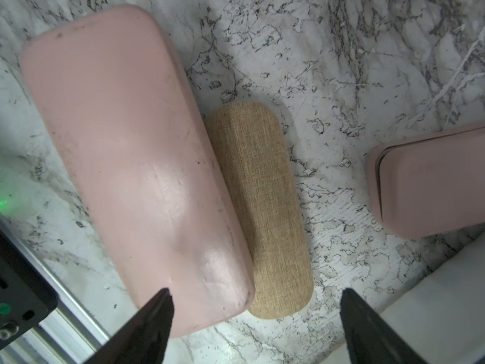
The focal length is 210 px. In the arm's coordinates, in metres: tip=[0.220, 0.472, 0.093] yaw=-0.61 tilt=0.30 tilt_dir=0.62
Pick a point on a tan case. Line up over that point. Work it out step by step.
Tan case: at (260, 211)
Where the gripper would land: (252, 244)
Offset right in the image ≈ 0.005 m
Offset up in the image ≈ 0.021 m
Image right, in the arm's axes = (cos(yaw), sin(yaw)) = (cos(-0.61), sin(-0.61)) = (0.820, -0.573)
Image up, in the arm's axes = (-sin(yaw), cos(yaw)) = (0.573, 0.820)
Move = offset right * image right + offset up * image up = 0.005 * (0.820, -0.573) + 0.021 * (0.573, 0.820) = (0.016, 0.014) m
New position = tip + move = (0.220, 0.472) + (0.016, 0.014) = (0.236, 0.486) m
Length of the move = sqrt(0.016^2 + 0.014^2) = 0.021 m
Lined up to begin with (within 0.02 m)? 0.021 >= 0.02, so no
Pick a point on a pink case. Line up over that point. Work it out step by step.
Pink case: at (133, 172)
Where the gripper would land: (252, 244)
Offset right in the image ≈ -0.058 m
Offset up in the image ≈ 0.050 m
Image right, in the arm's axes = (cos(yaw), sin(yaw)) = (cos(-0.61), sin(-0.61)) = (0.820, -0.573)
Image up, in the arm's axes = (-sin(yaw), cos(yaw)) = (0.573, 0.820)
Move = offset right * image right + offset up * image up = -0.058 * (0.820, -0.573) + 0.050 * (0.573, 0.820) = (-0.019, 0.074) m
New position = tip + move = (0.220, 0.472) + (-0.019, 0.074) = (0.201, 0.546) m
Length of the move = sqrt((-0.019)^2 + 0.074^2) = 0.076 m
Lined up to begin with (within 0.02 m)? 0.076 >= 0.02, so no
